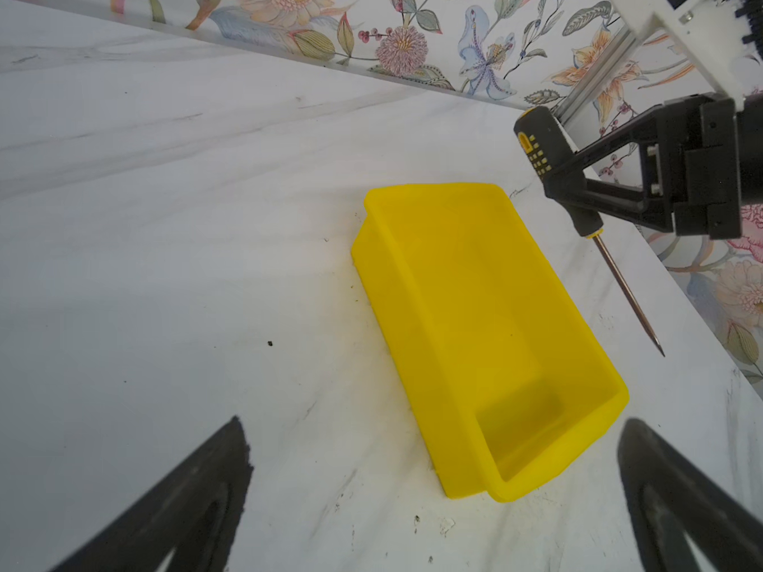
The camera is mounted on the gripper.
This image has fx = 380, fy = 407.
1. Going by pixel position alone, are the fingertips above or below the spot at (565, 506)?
Above
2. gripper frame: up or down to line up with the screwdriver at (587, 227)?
Down
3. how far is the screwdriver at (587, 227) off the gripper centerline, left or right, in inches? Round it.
Right 4in
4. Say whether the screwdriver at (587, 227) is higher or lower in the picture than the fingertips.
Higher
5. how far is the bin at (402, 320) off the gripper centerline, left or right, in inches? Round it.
Left 1in
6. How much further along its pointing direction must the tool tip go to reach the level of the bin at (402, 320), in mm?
170mm
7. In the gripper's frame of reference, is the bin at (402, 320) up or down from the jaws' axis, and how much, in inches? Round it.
Down 4in
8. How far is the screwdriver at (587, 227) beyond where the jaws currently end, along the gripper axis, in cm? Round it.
17cm
